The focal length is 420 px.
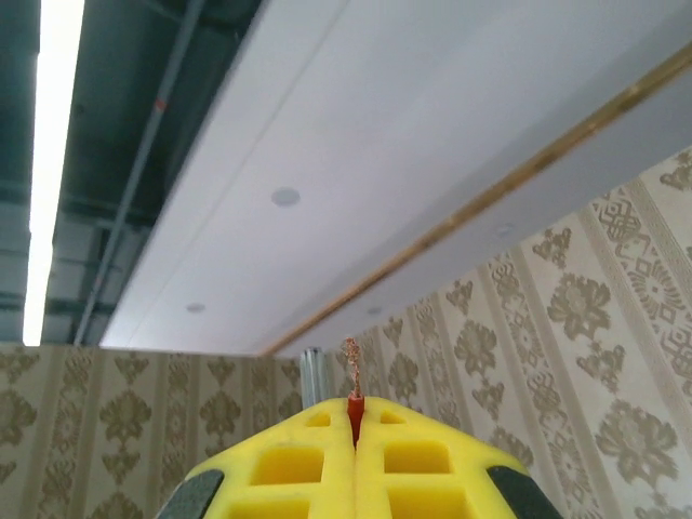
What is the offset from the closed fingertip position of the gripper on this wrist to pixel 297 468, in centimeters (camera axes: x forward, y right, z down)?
(-2.0, -1.0, 0.1)

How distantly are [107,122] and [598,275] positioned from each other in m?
2.493

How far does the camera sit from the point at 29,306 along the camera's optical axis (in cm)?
265.1

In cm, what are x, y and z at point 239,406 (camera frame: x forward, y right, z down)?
(70.7, -18.4, 24.6)

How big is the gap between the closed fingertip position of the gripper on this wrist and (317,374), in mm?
703

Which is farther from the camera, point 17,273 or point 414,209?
point 17,273

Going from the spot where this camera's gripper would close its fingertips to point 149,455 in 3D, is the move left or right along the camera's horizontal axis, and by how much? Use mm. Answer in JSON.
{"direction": "left", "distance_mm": 288}

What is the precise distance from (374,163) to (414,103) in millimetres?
364

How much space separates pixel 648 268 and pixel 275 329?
11.380 ft

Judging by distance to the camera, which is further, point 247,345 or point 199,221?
point 247,345

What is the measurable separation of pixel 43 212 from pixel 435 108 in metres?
1.793

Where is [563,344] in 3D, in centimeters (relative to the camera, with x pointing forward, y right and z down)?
(44.8, 22.9, 9.1)

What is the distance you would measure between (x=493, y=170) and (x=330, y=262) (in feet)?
3.775

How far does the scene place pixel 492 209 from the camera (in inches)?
89.84

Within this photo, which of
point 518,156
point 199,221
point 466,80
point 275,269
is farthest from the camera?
point 275,269

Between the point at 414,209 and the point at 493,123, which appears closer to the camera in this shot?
the point at 493,123

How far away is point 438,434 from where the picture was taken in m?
0.073

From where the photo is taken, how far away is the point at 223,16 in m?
1.543

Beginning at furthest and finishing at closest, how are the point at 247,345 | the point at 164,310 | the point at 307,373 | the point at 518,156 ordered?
the point at 247,345
the point at 164,310
the point at 518,156
the point at 307,373

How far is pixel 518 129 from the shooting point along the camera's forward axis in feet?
6.012

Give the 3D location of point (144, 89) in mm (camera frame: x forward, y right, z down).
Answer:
(2085, -1021, -847)

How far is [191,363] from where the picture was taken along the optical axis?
2.261ft

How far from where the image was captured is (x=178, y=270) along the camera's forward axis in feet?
8.556

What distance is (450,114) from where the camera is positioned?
5.590 ft

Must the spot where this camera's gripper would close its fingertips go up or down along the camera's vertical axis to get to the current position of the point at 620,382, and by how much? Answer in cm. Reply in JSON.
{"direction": "down", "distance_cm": 8.2}

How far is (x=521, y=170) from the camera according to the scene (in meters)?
2.061

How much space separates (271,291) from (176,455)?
94.65 inches
